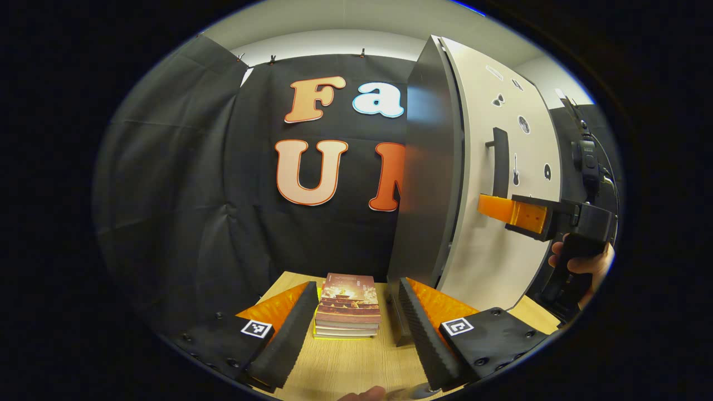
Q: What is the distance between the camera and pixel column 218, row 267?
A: 0.596 meters
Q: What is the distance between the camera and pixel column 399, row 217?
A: 0.565 meters
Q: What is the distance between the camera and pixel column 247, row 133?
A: 0.676 meters
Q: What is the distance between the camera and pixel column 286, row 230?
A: 0.756 meters
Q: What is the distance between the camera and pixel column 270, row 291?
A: 0.564 meters
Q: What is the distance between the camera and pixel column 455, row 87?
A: 0.218 meters
